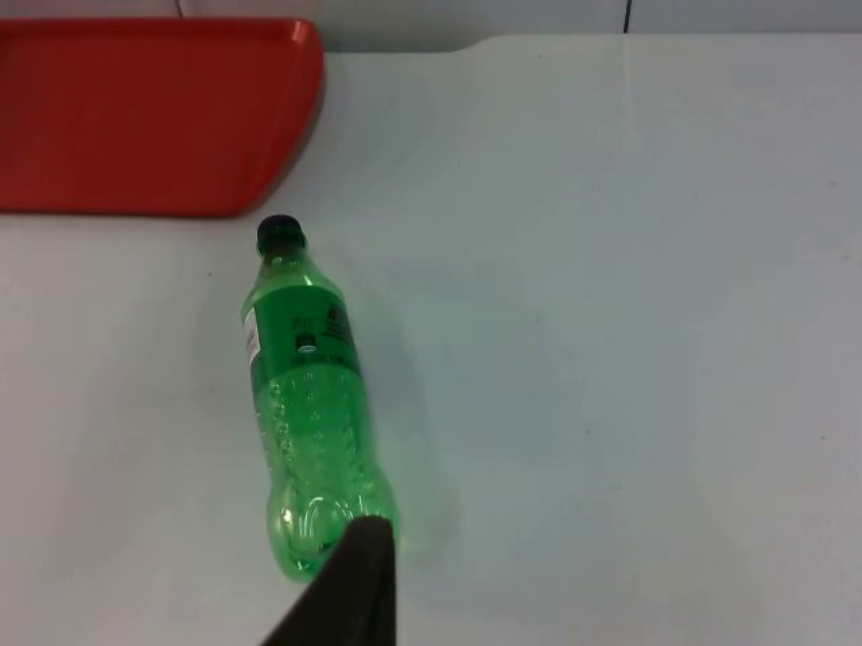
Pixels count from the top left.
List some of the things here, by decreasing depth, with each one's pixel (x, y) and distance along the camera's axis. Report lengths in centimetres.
- red plastic tray: [187, 117]; 67.3 cm
- green plastic bottle: [310, 393]; 40.6 cm

